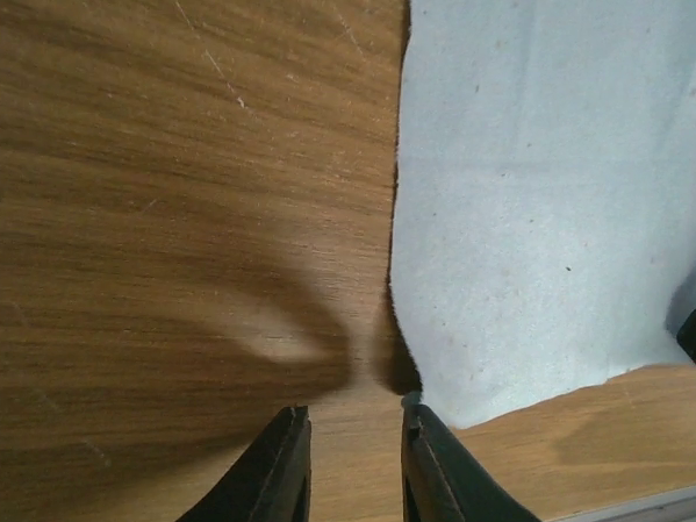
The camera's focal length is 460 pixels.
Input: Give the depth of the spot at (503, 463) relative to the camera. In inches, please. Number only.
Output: 5.6
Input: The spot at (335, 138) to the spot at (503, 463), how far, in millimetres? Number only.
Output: 115
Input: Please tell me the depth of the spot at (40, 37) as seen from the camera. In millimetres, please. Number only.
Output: 63
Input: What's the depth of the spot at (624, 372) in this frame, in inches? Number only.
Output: 6.2
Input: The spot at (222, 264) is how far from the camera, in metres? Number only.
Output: 0.084
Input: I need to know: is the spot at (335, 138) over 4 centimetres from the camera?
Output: yes
